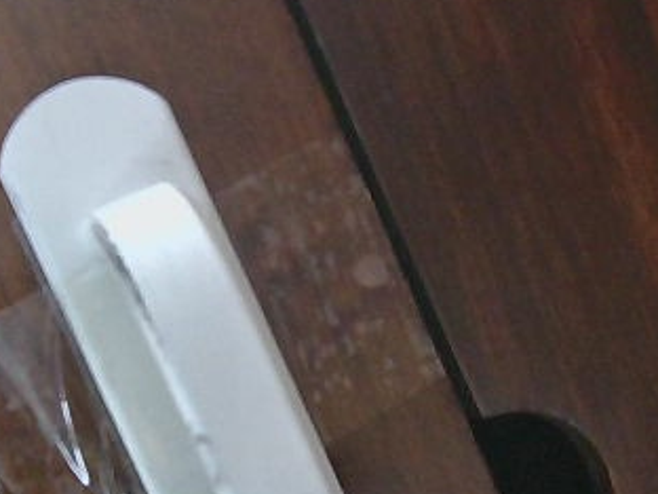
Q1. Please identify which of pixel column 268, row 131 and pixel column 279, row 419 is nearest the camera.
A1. pixel column 279, row 419

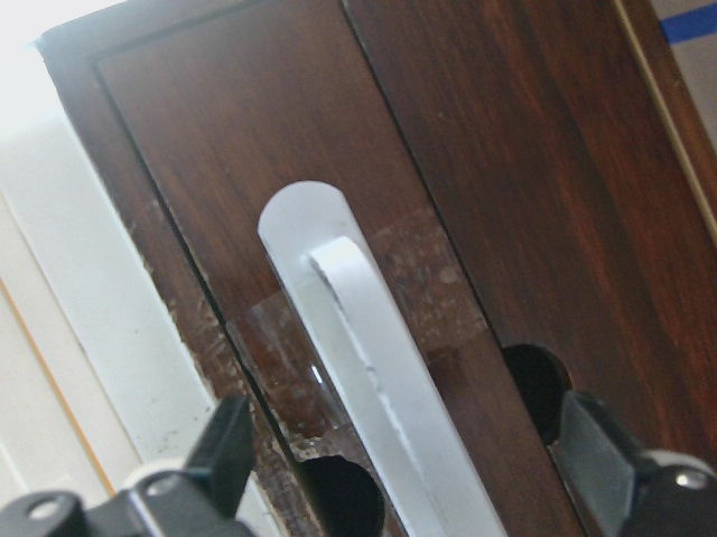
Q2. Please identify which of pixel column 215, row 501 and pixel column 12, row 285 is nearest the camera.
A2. pixel column 215, row 501

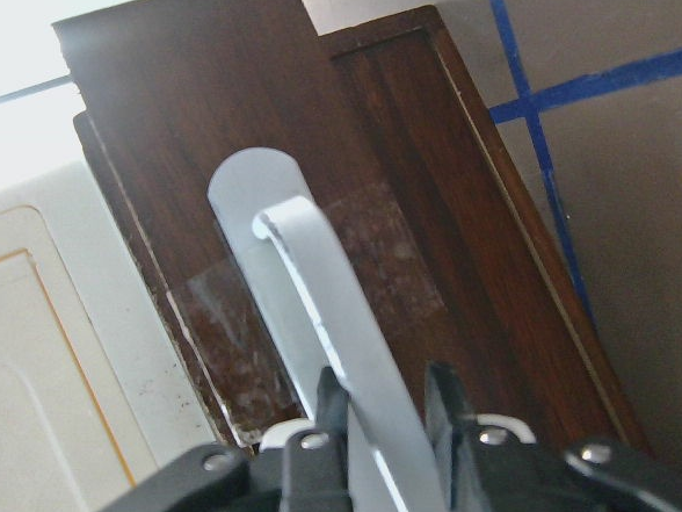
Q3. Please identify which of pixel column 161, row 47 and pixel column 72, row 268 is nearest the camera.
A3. pixel column 161, row 47

